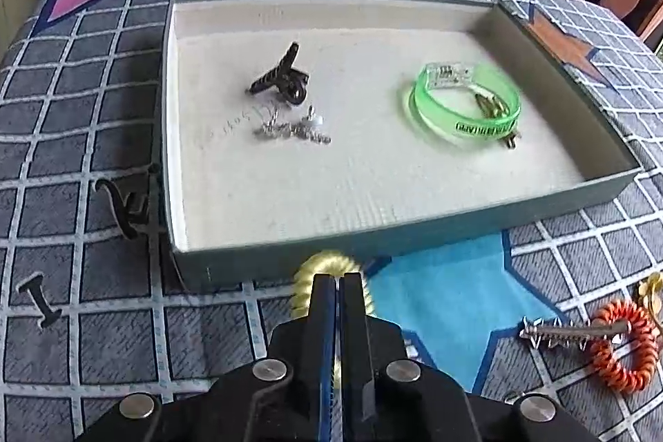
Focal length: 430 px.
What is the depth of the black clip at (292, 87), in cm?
26.4
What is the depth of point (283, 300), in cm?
18.7
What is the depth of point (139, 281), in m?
0.179
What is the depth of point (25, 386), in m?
0.135
